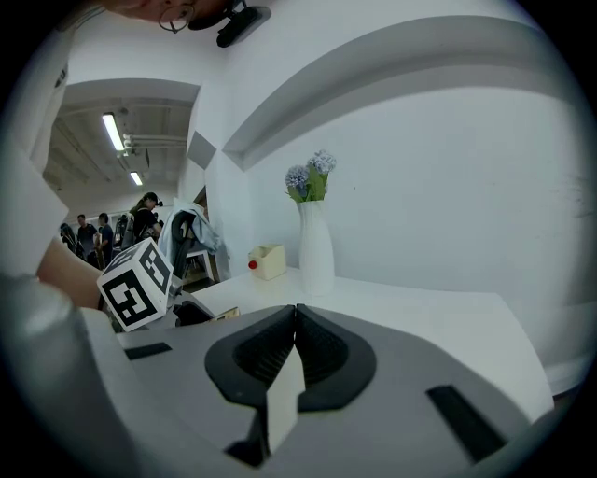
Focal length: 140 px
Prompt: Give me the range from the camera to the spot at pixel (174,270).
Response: Around 440 millimeters.

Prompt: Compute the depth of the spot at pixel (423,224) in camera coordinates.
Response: Roughly 334 millimeters from the viewpoint.

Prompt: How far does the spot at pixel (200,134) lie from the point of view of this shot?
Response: Around 677 millimeters.

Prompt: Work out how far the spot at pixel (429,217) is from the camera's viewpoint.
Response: I'd estimate 319 millimeters.

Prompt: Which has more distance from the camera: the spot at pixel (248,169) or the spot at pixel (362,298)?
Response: The spot at pixel (248,169) is the more distant one.

